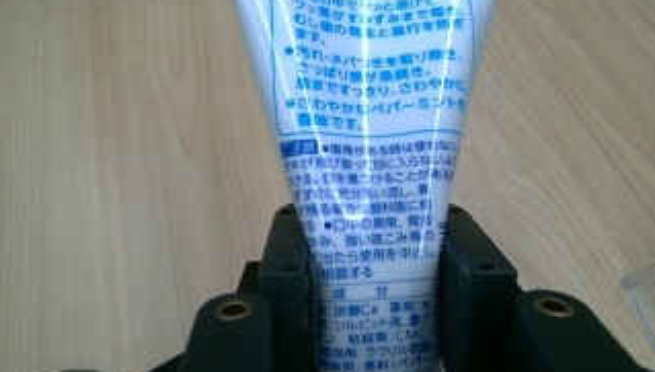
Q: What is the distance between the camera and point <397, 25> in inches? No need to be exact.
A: The camera is 3 inches from point <397, 25>.
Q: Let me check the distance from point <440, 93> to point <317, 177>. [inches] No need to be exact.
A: approx 1 inch
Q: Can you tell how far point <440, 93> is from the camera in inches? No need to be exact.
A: 3 inches from the camera.
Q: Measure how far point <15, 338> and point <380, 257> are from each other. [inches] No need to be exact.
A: I get 7 inches.
